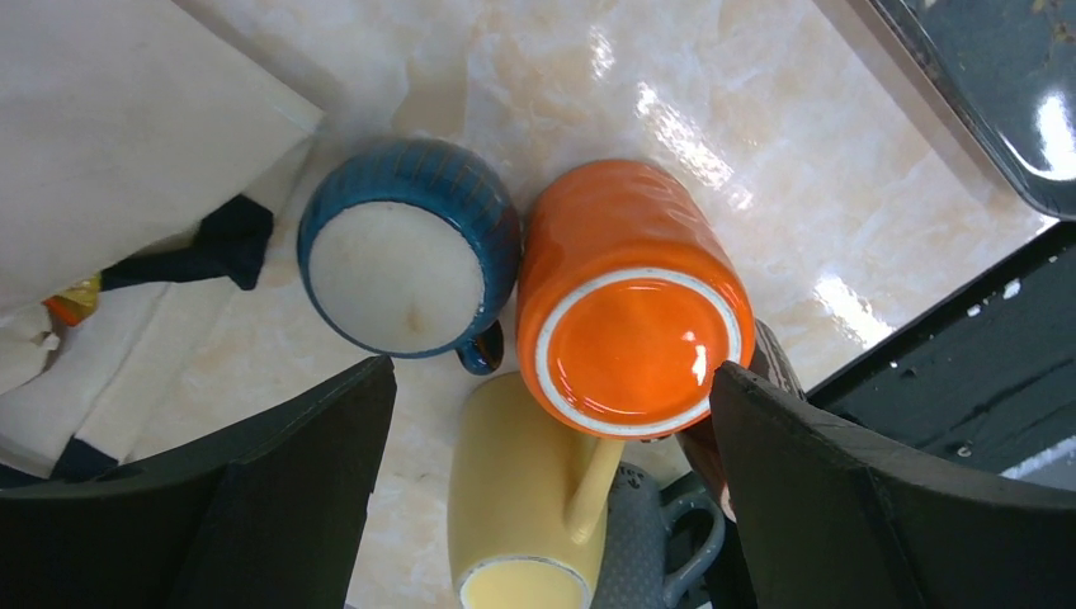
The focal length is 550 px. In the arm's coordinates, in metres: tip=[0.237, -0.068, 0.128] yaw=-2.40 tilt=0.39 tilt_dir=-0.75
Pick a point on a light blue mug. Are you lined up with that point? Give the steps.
Light blue mug: pixel (409, 227)
Where the gripper would land: (550, 316)
Gap right in the picture ≈ -0.049 m
Gap up in the picture ≈ 0.023 m
Picture right, in the arm's axes = (cos(yaw), sin(yaw)) = (cos(-2.40), sin(-2.40)) = (-0.737, -0.675)
Picture up, in the arm's axes = (-sin(yaw), cos(yaw)) = (0.675, -0.737)
Move = gap right × picture right + gap up × picture up = -0.049 × (-0.737, -0.675) + 0.023 × (0.675, -0.737) = (0.052, 0.016) m
Goal = tip + move = (0.237, -0.068) + (0.052, 0.016) = (0.289, -0.052) m
Length of the move = √(0.052² + 0.016²) = 0.054 m
Lined up (within 0.02 m)? 0.054 ≥ 0.02, so no
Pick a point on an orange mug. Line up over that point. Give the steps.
Orange mug: pixel (637, 317)
Where the gripper would land: (550, 316)
Gap right in the picture ≈ 0.029 m
Gap up in the picture ≈ -0.001 m
Picture right, in the arm's axes = (cos(yaw), sin(yaw)) = (cos(-2.40), sin(-2.40)) = (-0.737, -0.675)
Picture up, in the arm's axes = (-sin(yaw), cos(yaw)) = (0.675, -0.737)
Move = gap right × picture right + gap up × picture up = 0.029 × (-0.737, -0.675) + (-0.001) × (0.675, -0.737) = (-0.022, -0.019) m
Goal = tip + move = (0.237, -0.068) + (-0.022, -0.019) = (0.215, -0.087) m
Length of the move = √((-0.022)² + (-0.019)²) = 0.029 m
Lined up already (within 0.02 m)? 0.029 ≥ 0.02, so no
